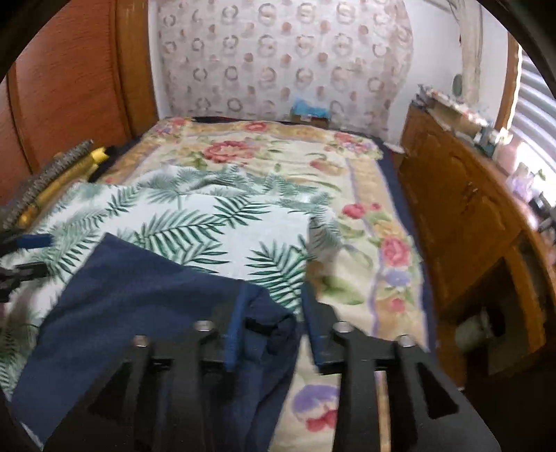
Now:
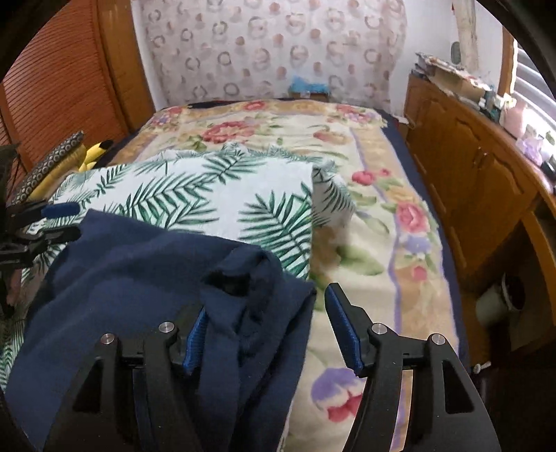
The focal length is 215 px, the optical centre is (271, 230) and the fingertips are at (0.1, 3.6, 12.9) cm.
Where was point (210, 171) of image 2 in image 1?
[221, 213]
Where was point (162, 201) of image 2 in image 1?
[177, 236]
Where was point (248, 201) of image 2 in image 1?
[254, 248]
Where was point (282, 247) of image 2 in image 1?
[281, 291]
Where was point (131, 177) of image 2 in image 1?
[144, 204]
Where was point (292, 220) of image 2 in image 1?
[289, 269]
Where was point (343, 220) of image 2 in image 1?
[330, 257]
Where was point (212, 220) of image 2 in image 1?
[224, 262]
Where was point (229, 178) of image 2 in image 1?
[238, 223]
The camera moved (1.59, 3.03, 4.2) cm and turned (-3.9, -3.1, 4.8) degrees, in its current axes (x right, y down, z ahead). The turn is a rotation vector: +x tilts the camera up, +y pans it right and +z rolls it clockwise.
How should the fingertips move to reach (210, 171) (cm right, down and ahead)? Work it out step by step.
In image 1: (221, 213)
Lens distortion: too large to triangulate
Depth ≈ 22.5 cm
Right of the camera ≈ -6.8 cm
Down from the camera ≈ -6.6 cm
Offset = (right, down, depth) − fingertips = (-6.8, -6.6, 22.5) − (0.1, 3.6, 12.9) = (-6.9, -10.2, 9.6) cm
Between the fingers? no
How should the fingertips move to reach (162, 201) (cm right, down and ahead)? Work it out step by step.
In image 1: (177, 236)
Lens distortion: too large to triangulate
Depth ≈ 20.5 cm
Right of the camera ≈ -11.6 cm
Down from the camera ≈ -3.1 cm
Offset = (right, down, depth) − fingertips = (-11.6, -3.1, 20.5) − (0.1, 3.6, 12.9) = (-11.7, -6.7, 7.6) cm
Between the fingers? no
